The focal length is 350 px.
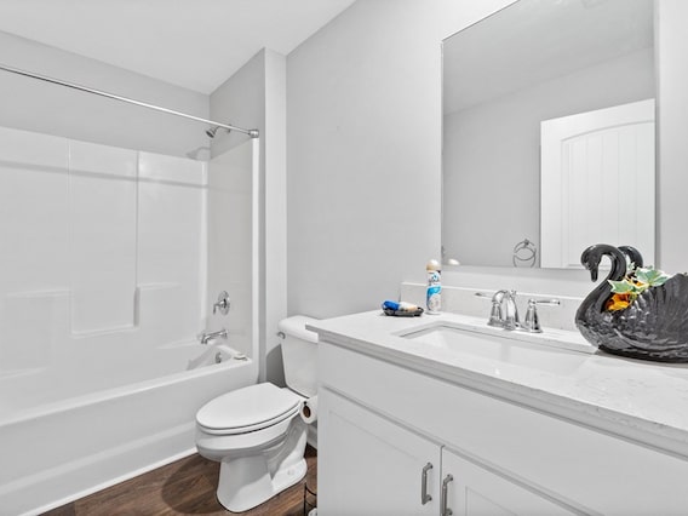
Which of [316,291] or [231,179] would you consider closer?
[316,291]

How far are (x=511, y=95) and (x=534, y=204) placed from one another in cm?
40

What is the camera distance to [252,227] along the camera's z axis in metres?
2.11

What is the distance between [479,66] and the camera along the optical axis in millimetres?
1321

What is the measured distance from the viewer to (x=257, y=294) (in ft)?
6.95

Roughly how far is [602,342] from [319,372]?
75 cm

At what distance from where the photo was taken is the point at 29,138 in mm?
1893

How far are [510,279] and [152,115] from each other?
8.27 feet

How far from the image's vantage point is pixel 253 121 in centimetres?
220

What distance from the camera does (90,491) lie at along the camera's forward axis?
1.49 meters

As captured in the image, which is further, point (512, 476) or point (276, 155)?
point (276, 155)

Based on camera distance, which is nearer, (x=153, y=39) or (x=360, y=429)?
(x=360, y=429)

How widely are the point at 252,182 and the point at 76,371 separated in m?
1.53

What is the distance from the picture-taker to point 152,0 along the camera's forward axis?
5.61 feet

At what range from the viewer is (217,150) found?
2.58m

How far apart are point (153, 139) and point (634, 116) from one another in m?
2.64

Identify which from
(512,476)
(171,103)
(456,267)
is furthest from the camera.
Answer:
(171,103)

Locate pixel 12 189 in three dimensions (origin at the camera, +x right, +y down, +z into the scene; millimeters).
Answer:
(-1835, -378, 1851)

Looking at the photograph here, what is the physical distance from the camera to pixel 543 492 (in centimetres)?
63

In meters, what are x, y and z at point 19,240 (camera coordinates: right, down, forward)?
(-1.80, -0.10, 1.86)

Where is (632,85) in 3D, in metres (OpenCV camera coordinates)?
(0.79, -0.47, 1.00)

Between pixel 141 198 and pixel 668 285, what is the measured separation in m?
2.59

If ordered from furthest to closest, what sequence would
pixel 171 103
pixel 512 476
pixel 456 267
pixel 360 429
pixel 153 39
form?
pixel 171 103 → pixel 153 39 → pixel 456 267 → pixel 360 429 → pixel 512 476
